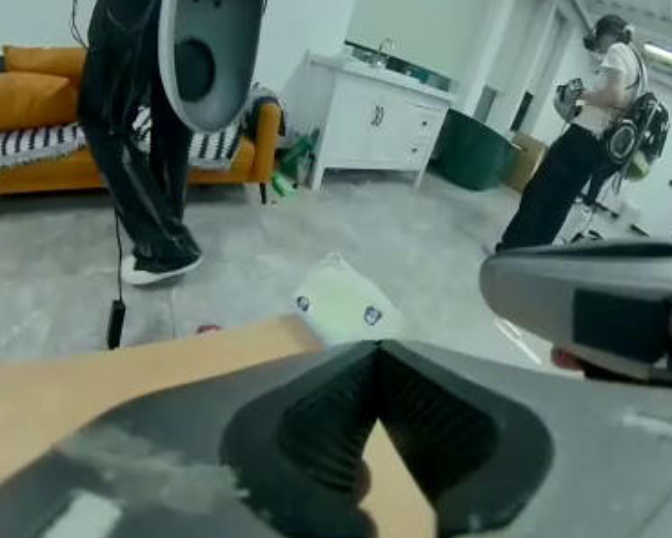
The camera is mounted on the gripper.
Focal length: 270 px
What is the distance between the camera and the white cabinet at 371,120, in m?
1.44 metres.
Tell me how far into the scene the point at 324,224 sits, measured from the camera. Use m.
1.37 metres.
dist the point at 424,62 to the white cabinet at 371,120, in m?
1.14 metres.
Let me know the depth of the point at 393,184. Use m.
1.94 metres.
The point at 424,62 vs the point at 333,20: how much deeper into the scene is the first, in m?
0.58 metres.
Report the depth value at the point at 378,151. Use m.
1.63 metres.
